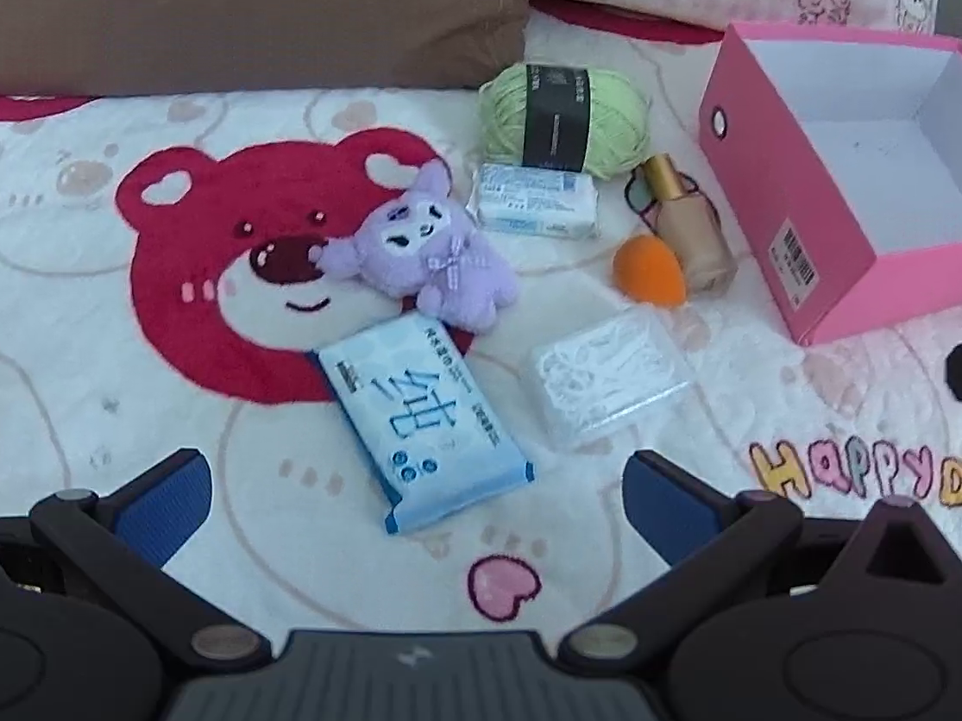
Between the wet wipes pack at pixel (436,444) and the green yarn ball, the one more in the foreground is the wet wipes pack.
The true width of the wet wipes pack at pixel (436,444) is 7.2 cm.
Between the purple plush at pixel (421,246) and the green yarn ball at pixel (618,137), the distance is 15.4 cm.
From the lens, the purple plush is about 38.3 cm away.
